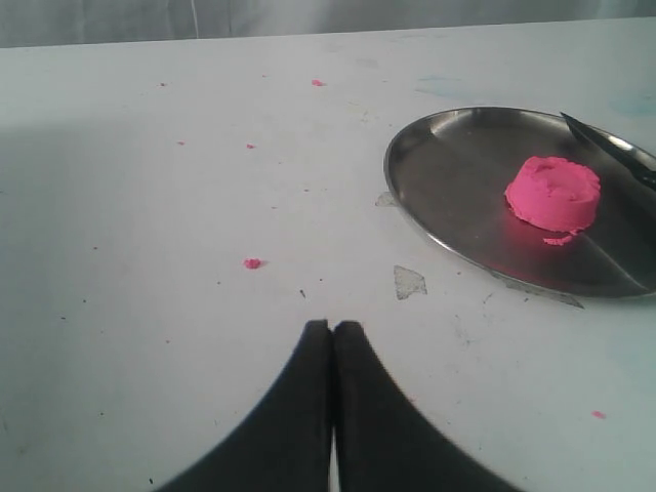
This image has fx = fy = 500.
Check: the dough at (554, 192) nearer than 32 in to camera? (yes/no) yes
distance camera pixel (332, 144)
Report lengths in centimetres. 47.9 cm
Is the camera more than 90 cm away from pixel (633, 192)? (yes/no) no
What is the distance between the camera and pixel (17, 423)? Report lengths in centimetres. 24.5 cm
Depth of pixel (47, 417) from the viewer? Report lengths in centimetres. 24.8 cm
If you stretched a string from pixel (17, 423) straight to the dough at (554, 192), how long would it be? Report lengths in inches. 14.5 in
